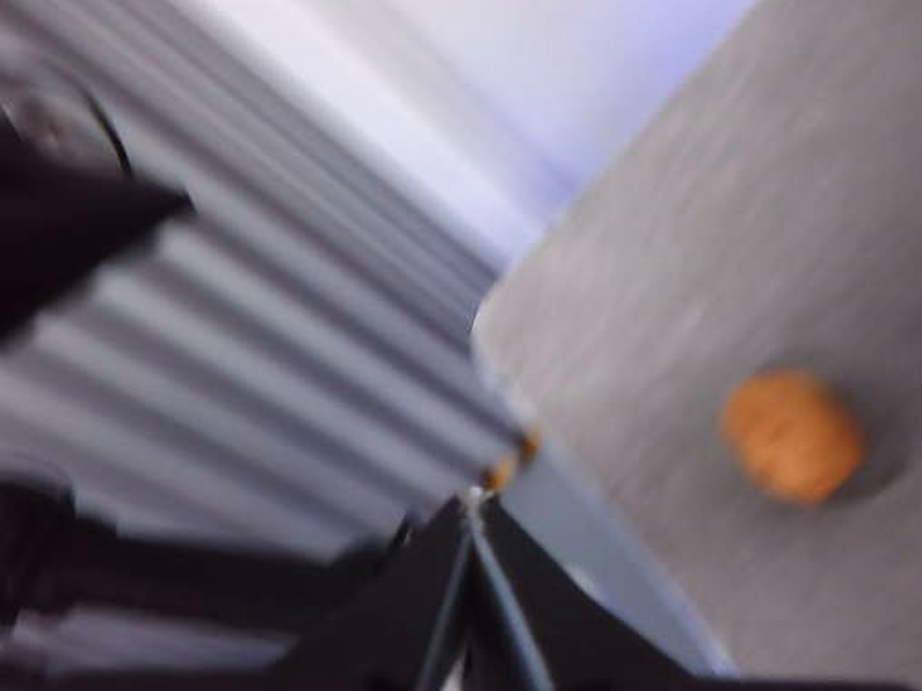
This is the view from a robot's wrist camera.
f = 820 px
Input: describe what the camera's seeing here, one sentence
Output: A blurry, tilted view of a lumpy orange-brown object on a grey surface with a rounded corner, with a ridged grey background and dark gripper parts at the left and bottom.
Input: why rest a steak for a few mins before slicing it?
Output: so it holds onto more of its juices
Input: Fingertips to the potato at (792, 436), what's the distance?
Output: 36.5 cm from the fingertips.
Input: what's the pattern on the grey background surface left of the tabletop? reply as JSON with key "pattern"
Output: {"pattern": "parallel ridges or stripes"}
